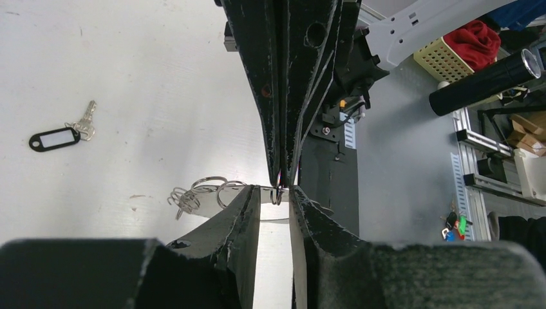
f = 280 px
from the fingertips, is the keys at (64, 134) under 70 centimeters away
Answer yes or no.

Yes

